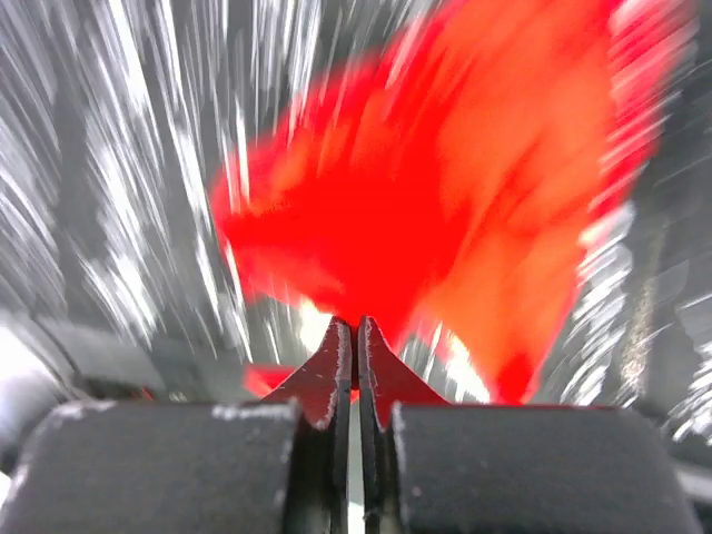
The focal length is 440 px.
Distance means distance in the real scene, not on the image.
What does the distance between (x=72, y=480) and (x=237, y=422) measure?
0.039 ft

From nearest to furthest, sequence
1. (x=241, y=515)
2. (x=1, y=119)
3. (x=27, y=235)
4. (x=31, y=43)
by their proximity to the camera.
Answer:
(x=241, y=515), (x=31, y=43), (x=1, y=119), (x=27, y=235)

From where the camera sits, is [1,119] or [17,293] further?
[17,293]

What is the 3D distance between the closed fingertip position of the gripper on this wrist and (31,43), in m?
0.465

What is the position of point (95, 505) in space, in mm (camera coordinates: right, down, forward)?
(-18, 16, 30)

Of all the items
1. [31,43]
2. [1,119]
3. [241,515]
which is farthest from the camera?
[1,119]

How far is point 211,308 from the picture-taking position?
46.5 centimetres

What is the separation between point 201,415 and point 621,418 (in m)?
0.034

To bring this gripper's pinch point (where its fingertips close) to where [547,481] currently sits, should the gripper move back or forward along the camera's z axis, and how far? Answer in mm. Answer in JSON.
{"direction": "back", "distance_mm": 119}

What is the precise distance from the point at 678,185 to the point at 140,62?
45.2cm

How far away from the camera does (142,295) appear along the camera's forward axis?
19.06 inches

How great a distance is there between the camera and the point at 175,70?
1.221 ft

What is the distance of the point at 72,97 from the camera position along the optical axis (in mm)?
416

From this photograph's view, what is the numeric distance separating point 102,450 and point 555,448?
34 millimetres

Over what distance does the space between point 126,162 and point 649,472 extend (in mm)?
488

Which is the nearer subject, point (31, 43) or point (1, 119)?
point (31, 43)

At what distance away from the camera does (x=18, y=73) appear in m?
0.421

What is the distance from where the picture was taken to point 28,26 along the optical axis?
403 mm

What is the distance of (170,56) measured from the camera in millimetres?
369

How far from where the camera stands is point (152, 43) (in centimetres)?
37.1

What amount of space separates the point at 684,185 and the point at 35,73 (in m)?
0.579

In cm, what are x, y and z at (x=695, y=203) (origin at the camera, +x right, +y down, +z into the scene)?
(25.2, -5.2, 32.4)

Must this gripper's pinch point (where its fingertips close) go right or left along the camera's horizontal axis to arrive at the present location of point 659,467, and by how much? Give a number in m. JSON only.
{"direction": "right", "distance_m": 0.023}

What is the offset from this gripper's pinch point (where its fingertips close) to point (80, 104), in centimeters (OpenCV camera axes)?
(-26.9, -18.2, 26.7)

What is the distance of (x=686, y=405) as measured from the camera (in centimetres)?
36.4

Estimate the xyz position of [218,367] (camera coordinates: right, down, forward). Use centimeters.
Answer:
(-15.8, 10.7, 48.5)

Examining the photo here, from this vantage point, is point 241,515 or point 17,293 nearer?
point 241,515
